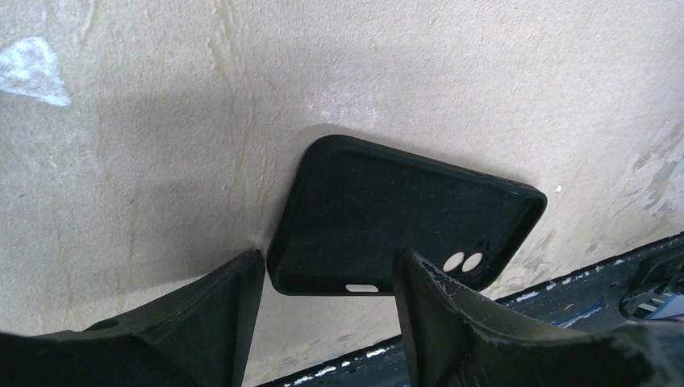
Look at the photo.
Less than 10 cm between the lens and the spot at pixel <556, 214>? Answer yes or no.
No.

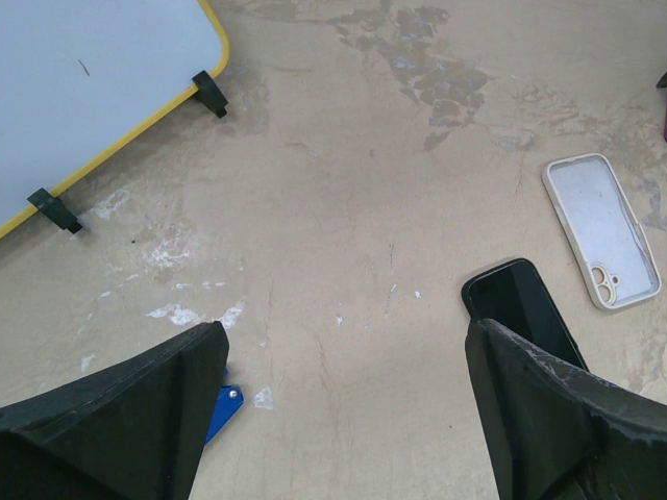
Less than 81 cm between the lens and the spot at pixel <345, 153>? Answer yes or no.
Yes.

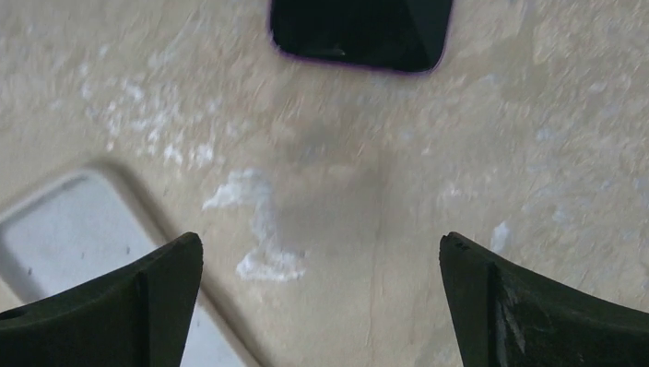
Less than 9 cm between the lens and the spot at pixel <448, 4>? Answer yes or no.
No.

